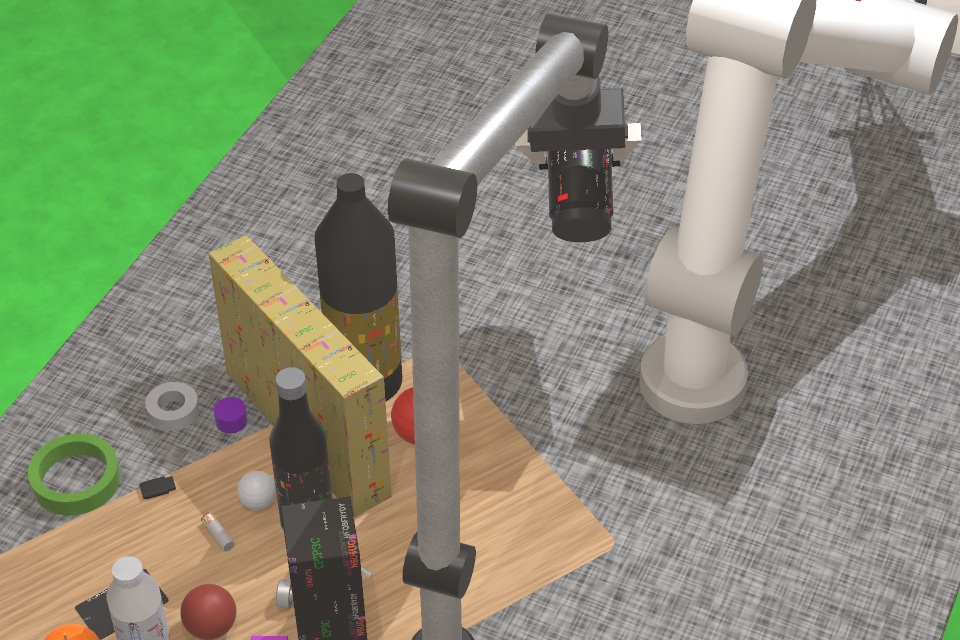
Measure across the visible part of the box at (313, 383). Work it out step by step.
Real size ≈ 30.3 cm
Edges: (211, 269), (389, 469)
Size in pixels = √((389 − 211)² + (469 − 269)²) = 268 px
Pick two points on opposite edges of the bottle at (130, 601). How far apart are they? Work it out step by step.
Real size ≈ 5.1 cm
Edges: (109, 606), (160, 595)
Size in pixels = √((160 − 109)² + (606 − 595)²) = 52 px
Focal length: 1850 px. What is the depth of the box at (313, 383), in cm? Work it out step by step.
Depth = focal length × real size ÷ size in pixels = 1850 × 30.3 ÷ 268 = 209.2 cm
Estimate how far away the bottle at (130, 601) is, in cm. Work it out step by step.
Depth = focal length × real size ÷ size in pixels = 1850 × 5.1 ÷ 52 = 181.4 cm
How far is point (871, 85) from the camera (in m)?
2.577
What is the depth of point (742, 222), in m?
1.983
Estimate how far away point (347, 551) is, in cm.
176.4
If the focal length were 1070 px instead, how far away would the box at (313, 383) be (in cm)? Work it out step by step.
Depth = focal length × real size ÷ size in pixels = 1070 × 30.3 ÷ 268 = 121.0 cm
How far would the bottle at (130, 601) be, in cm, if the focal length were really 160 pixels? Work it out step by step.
Depth = focal length × real size ÷ size in pixels = 160 × 5.1 ÷ 52 = 15.7 cm
